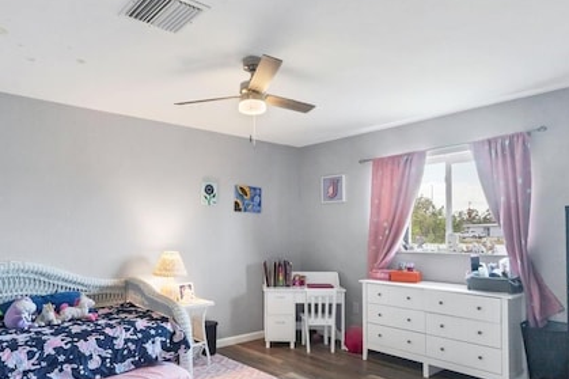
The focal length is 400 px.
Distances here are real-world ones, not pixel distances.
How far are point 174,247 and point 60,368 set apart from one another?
6.67ft

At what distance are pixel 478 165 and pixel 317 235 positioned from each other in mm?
2054

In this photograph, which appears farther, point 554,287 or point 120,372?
point 554,287

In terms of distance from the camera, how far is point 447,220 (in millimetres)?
4331

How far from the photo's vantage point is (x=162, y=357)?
2798 mm

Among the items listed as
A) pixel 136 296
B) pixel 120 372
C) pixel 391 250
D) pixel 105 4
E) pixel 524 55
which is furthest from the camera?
pixel 391 250

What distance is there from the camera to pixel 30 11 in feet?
6.82

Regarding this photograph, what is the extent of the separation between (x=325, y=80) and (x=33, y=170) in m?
2.59

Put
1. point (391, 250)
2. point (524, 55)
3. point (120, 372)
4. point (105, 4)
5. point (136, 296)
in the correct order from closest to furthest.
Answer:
point (105, 4) → point (120, 372) → point (524, 55) → point (136, 296) → point (391, 250)

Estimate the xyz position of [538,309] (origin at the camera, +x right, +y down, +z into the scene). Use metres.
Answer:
(2.05, 1.00, 3.53)

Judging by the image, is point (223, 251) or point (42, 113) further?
point (223, 251)

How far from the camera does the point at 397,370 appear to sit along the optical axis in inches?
154

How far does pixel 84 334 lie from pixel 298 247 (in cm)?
339

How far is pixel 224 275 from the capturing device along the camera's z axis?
4655 mm

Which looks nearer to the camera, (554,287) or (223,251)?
(554,287)

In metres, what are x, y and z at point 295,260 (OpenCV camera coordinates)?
(0.13, 0.98, 5.50)

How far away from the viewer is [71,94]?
130 inches

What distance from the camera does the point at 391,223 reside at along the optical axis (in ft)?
14.9

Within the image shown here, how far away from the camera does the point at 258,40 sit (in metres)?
2.54

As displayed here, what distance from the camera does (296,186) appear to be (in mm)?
5623

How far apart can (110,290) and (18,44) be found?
2.21m

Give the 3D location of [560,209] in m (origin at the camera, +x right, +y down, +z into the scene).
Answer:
(2.20, 0.19, 3.60)

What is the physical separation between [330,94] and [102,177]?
7.40ft
